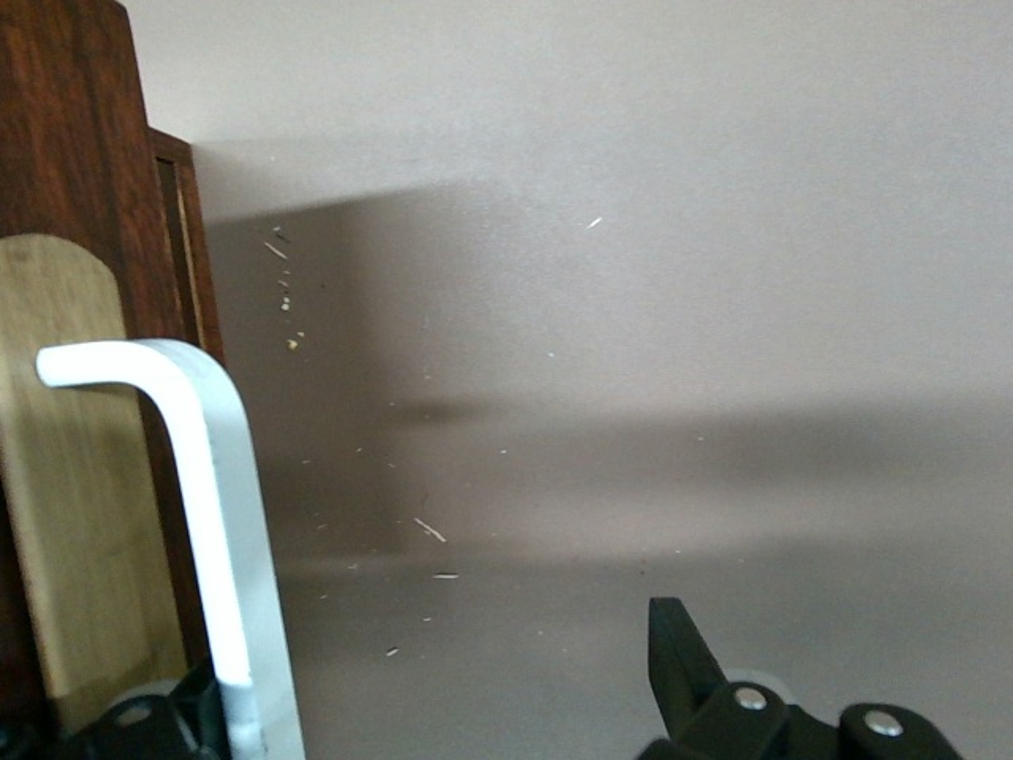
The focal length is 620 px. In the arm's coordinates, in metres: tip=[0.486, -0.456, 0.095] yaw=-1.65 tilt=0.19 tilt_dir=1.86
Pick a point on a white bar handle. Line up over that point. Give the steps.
White bar handle: pixel (222, 524)
Going straight down, the gripper lands at: (530, 492)
Offset right in the image ≈ -0.032 m
Offset up in the image ≈ 0.047 m (as if seen from straight overhead; perspective puts the point's pixel below the landing spot)
Image right, in the arm's axes = (cos(yaw), sin(yaw)) = (cos(-1.65), sin(-1.65)) = (-0.079, -0.997)
Image up, in the arm's axes = (-sin(yaw), cos(yaw)) = (0.997, -0.079)
Move = offset right · image right + offset up · image up = -0.032 · (-0.079, -0.997) + 0.047 · (0.997, -0.079) = (0.049, 0.028) m
New position = tip + move = (0.486, -0.456) + (0.049, 0.028) = (0.535, -0.428) m
Distance to move = √(0.049² + 0.028²) = 0.056 m
Lined up before moving (within 0.02 m)? 0.056 ≥ 0.02, so no
